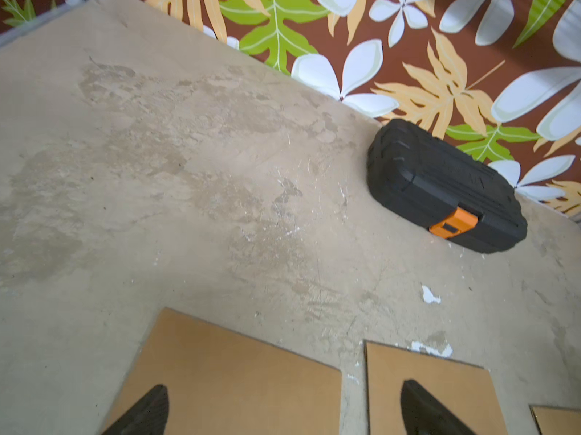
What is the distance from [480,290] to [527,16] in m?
0.40

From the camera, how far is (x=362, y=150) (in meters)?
0.41

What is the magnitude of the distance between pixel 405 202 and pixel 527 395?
252mm

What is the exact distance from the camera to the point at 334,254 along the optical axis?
0.942 feet

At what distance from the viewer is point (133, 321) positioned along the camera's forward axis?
0.19 m

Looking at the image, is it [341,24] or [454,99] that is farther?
[454,99]

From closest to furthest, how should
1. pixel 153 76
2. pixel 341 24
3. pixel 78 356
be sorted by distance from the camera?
pixel 78 356, pixel 153 76, pixel 341 24

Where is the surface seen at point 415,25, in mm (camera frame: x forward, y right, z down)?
(402, 208, -299)

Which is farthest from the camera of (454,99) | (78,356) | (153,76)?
(454,99)

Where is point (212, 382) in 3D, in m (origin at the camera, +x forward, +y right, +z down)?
(0.186, -0.059, 0.118)

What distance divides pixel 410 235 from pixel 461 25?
0.34 meters

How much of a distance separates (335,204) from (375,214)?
6.4 cm

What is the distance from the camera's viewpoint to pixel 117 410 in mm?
162

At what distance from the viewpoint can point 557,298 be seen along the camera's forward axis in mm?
411

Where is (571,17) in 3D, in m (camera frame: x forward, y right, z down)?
(0.363, 0.421, -0.281)

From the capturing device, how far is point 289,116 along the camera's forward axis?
38.3cm

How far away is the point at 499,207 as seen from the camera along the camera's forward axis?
1.165 feet

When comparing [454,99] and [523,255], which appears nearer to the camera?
[523,255]

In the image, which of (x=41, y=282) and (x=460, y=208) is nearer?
(x=41, y=282)

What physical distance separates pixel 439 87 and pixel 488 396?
46.6cm

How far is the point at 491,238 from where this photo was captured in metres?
0.35

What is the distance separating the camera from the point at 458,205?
331 millimetres

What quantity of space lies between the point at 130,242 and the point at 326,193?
0.23m
